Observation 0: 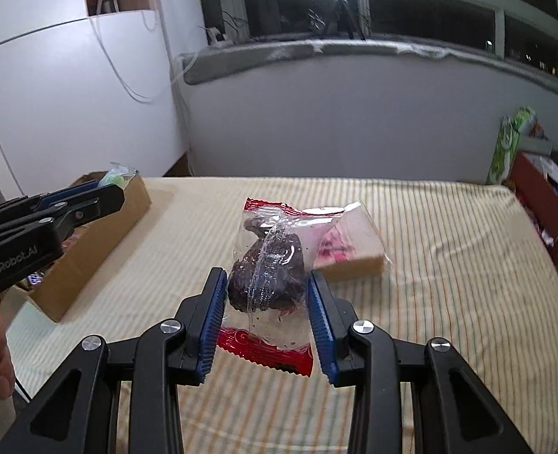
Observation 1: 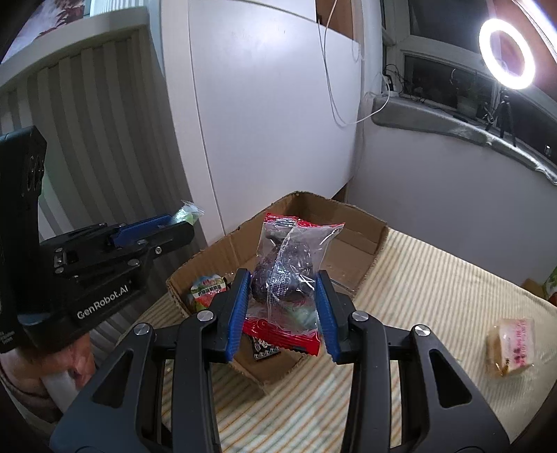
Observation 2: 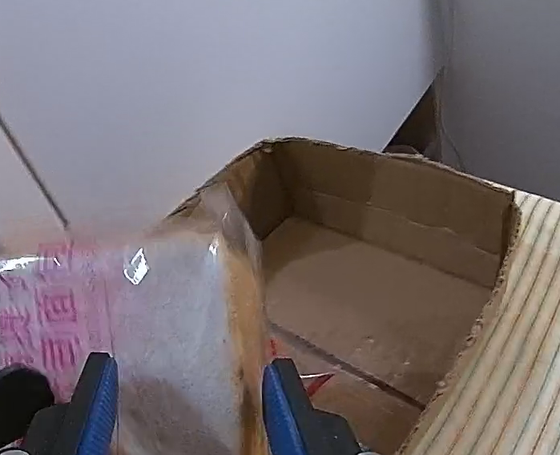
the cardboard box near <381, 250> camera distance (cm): 28.6
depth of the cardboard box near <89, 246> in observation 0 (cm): 27.1
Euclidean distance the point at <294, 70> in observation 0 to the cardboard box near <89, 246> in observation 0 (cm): 66.5
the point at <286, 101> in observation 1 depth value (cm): 34.2
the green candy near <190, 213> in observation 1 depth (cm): 15.7
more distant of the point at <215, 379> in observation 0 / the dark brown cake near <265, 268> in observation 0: point at <215, 379> in observation 0
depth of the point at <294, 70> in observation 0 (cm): 65.4
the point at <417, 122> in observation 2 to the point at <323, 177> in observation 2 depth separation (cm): 46.5
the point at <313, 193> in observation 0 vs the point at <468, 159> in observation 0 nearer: point at <313, 193> in observation 0
